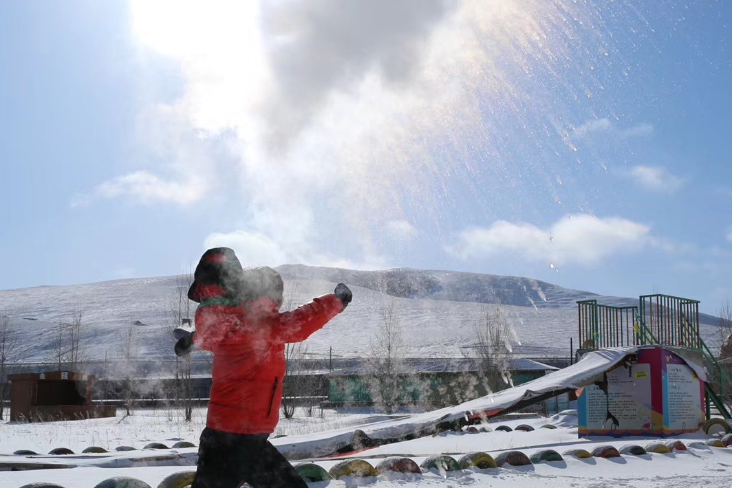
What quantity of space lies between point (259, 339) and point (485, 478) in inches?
202

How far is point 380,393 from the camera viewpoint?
143 feet

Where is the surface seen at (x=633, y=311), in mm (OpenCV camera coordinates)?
(6735, 1719, 18897)

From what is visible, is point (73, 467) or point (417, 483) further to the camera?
point (73, 467)

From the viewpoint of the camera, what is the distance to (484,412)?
33.9 ft

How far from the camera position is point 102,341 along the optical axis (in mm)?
79572

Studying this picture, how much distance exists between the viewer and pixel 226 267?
3.71m

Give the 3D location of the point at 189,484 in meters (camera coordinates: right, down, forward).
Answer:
(-1.50, 2.05, 6.39)

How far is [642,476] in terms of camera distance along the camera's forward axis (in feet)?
27.8

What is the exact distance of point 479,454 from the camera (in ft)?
29.0

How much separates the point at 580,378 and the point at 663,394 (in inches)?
116

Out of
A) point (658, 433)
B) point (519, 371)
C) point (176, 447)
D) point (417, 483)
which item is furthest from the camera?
point (519, 371)

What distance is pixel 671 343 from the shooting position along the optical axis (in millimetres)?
18083

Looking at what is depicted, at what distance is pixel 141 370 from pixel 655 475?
5981 cm

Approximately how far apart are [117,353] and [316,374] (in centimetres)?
3418

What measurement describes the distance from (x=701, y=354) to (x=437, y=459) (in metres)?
11.2

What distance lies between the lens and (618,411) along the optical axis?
15807 mm

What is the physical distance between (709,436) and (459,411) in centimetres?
785

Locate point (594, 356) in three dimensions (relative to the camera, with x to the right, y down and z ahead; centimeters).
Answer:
(477, 235, 1561)

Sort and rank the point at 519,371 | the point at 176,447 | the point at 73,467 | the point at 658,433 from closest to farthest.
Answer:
the point at 73,467 < the point at 176,447 < the point at 658,433 < the point at 519,371

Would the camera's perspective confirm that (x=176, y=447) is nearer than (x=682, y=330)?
Yes

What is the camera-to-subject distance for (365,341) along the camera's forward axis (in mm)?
78349

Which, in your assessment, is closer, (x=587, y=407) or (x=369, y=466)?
(x=369, y=466)
